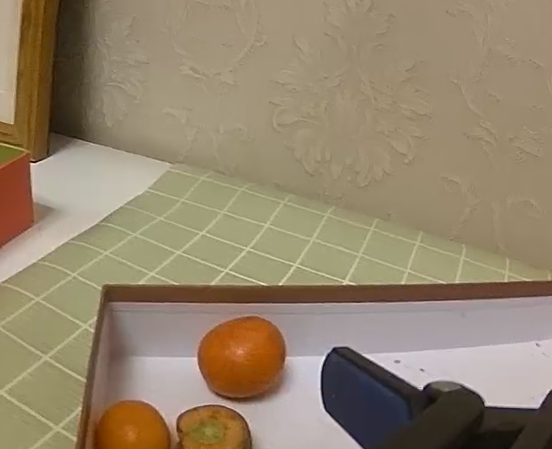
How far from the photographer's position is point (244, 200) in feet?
1.529

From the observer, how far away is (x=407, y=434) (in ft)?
0.281

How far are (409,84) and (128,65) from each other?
267 mm

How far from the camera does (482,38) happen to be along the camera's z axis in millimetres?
409

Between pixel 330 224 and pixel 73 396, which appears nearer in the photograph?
pixel 73 396

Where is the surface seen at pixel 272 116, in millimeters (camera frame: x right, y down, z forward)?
(-2, -93, 498)

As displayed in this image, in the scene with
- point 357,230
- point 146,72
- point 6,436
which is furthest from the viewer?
point 146,72

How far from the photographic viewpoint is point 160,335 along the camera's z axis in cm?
28.8

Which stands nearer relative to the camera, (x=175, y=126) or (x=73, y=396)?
(x=73, y=396)

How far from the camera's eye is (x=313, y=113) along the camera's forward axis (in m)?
0.483

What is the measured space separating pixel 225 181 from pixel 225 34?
0.130 meters

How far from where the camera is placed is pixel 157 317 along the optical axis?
28.4 centimetres

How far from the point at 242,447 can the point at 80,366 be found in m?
0.105

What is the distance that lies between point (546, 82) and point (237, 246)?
0.272 m

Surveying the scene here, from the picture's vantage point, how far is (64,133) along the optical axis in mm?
593

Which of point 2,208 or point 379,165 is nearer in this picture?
point 2,208

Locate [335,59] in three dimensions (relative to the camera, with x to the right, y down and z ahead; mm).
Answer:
(53, -133, 459)

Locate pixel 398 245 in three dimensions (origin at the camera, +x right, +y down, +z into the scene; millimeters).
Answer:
(94, 16, 431)

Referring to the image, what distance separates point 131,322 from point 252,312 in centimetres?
6.2

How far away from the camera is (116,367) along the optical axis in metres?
0.281

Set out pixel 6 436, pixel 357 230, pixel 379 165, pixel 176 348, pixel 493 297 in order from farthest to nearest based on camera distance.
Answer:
pixel 379 165 > pixel 357 230 > pixel 493 297 > pixel 176 348 > pixel 6 436

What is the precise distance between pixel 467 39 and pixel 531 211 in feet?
0.479

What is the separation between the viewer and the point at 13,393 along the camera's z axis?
25.2 centimetres
